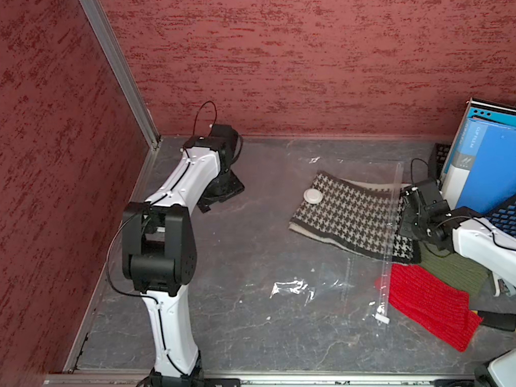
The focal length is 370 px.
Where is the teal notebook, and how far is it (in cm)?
(496, 111), 87.9 cm
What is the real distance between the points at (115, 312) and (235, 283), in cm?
28.4
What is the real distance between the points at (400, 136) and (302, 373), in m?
0.795
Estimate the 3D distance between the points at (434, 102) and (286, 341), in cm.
80.4
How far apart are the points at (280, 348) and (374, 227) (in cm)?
37.7
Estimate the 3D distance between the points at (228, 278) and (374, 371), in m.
0.404
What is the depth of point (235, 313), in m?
0.870
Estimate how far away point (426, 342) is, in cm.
83.2
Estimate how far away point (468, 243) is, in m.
0.607
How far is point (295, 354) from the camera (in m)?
0.813
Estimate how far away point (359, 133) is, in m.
1.252
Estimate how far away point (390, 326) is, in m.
0.849
